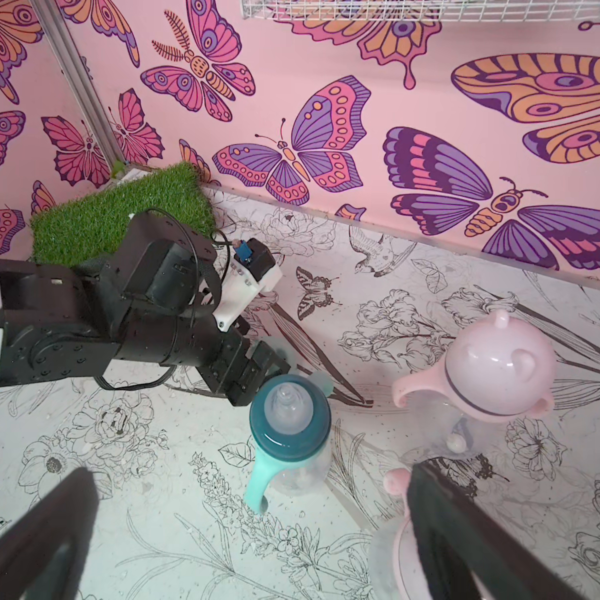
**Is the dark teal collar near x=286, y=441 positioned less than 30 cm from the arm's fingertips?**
Yes.

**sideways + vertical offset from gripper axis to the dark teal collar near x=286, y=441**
Right by 2.6 cm, then down by 12.6 cm.

